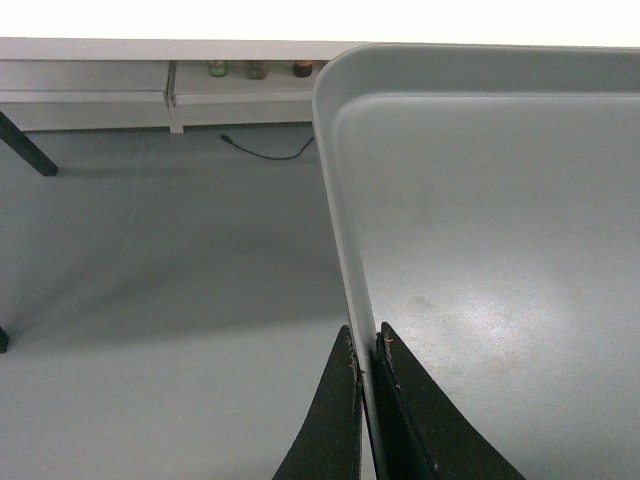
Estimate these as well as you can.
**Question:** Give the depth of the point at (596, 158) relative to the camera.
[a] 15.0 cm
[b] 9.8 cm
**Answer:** a

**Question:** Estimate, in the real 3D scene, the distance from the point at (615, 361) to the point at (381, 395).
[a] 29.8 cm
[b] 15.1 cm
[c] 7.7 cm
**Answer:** c

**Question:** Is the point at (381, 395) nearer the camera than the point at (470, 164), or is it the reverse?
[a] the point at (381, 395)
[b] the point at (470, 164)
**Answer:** a

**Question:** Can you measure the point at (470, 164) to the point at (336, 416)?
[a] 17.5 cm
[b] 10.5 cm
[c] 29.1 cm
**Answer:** b

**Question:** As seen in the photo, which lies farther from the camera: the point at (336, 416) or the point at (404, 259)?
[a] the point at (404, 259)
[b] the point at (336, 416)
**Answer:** a

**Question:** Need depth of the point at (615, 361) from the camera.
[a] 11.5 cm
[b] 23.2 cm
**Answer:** a

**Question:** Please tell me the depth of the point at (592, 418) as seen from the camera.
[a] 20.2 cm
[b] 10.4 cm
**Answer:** b

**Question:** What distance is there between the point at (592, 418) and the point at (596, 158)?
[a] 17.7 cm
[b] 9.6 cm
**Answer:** b

